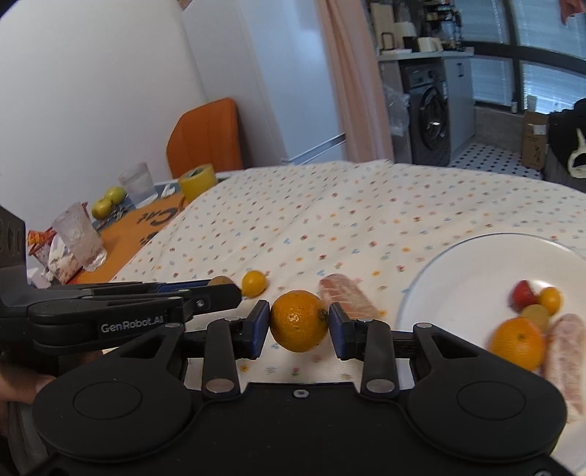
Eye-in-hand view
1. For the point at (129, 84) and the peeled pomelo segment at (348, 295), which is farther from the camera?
The point at (129, 84).
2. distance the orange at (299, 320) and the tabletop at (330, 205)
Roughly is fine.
0.26 metres.
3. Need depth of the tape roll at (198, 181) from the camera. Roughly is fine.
0.51 metres.
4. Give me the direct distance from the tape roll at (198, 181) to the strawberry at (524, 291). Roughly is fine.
0.54 metres.
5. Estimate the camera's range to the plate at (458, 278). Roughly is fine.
0.19 metres.
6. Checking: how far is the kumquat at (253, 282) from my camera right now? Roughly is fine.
0.26 metres.
